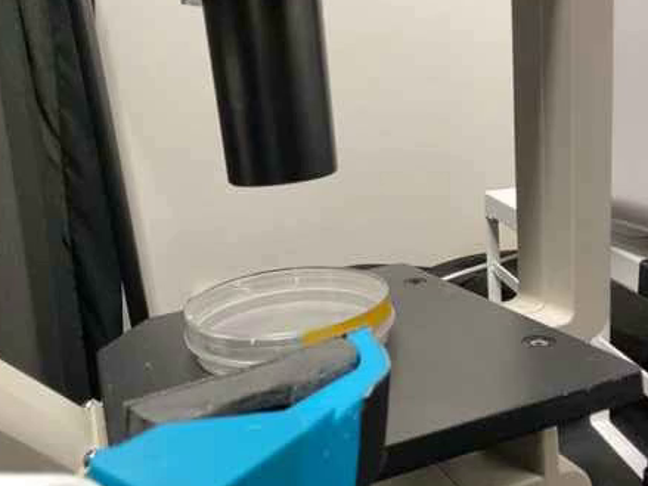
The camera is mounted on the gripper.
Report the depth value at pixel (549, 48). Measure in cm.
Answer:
30 centimetres
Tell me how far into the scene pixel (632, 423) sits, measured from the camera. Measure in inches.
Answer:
22 inches
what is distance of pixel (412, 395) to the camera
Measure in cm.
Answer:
24 centimetres
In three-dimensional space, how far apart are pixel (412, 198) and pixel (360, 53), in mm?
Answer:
230 millimetres
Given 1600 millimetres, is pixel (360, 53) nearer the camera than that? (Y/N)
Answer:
Y
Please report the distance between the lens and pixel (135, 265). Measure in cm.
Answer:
99 centimetres
